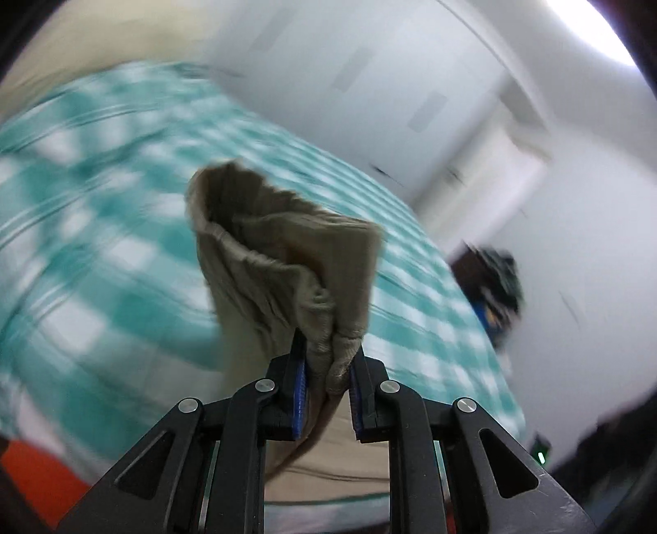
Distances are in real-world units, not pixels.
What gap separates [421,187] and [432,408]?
263.6 cm

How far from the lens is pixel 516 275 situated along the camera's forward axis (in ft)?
5.850

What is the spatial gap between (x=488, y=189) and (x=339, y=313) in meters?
3.118

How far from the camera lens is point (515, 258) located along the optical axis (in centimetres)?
192.1

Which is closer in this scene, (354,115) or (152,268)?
(152,268)

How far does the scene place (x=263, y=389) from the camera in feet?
0.246

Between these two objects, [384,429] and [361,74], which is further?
[361,74]

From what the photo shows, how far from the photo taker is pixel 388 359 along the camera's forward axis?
0.513 metres

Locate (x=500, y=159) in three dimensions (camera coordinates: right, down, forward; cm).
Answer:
(195.5, -125.3, 212.6)

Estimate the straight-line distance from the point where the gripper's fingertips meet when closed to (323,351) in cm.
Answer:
3.7

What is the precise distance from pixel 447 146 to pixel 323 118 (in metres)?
1.222

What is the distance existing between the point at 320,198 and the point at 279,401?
0.897 meters

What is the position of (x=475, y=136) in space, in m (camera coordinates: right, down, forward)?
(1.525, -1.373, 1.973)

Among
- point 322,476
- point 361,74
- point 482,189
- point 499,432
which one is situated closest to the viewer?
point 499,432

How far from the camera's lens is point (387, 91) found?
1.738m

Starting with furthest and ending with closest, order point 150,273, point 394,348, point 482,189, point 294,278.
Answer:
1. point 482,189
2. point 394,348
3. point 150,273
4. point 294,278

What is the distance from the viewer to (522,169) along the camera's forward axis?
208.3 cm

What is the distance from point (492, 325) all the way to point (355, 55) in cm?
251.7

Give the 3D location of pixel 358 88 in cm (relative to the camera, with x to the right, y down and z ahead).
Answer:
(27.7, -154.8, 172.3)

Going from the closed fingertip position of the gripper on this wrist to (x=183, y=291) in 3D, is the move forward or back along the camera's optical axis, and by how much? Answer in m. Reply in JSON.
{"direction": "forward", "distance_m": 0.227}

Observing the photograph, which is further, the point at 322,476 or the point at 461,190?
the point at 461,190

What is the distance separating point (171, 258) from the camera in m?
0.382

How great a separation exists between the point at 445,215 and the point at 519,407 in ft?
8.158

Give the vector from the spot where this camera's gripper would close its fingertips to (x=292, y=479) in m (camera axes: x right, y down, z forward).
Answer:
(-0.038, 0.211, 0.093)

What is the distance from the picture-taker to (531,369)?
134.9cm

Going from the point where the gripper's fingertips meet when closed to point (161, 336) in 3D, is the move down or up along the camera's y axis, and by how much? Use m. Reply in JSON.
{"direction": "down", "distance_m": 0.053}

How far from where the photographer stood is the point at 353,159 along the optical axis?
216.5 cm
